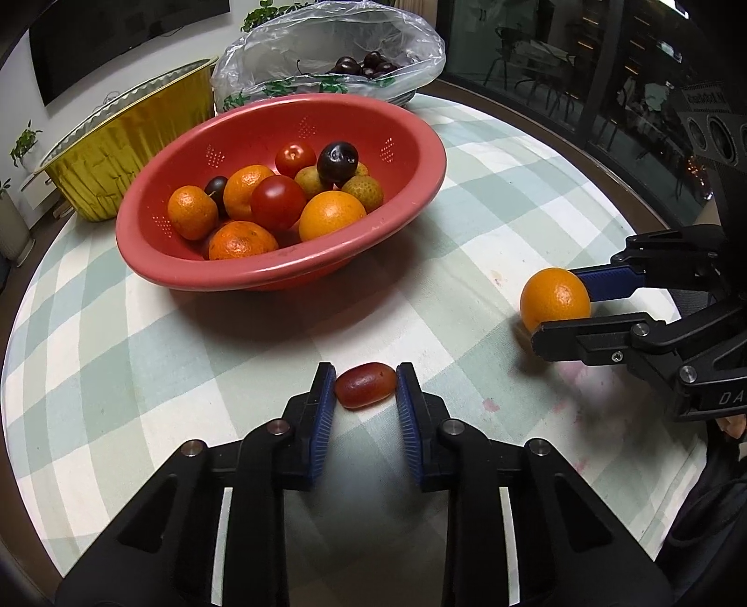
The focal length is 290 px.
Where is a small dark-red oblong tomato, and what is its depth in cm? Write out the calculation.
Pixel: (365, 385)
Endpoints: (358, 365), (373, 405)
Size in pixels = sqrt((373 - 358)**2 + (405 - 365)**2) = 43 px
True size ~ 1.8 cm
Distance = focal length * true size / size in pixels = 290 * 1.8 / 43 = 12.1 cm
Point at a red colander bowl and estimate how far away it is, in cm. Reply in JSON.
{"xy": [420, 154], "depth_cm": 13.8}
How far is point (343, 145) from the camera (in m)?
0.16
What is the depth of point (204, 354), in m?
0.13
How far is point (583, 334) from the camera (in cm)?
9.0
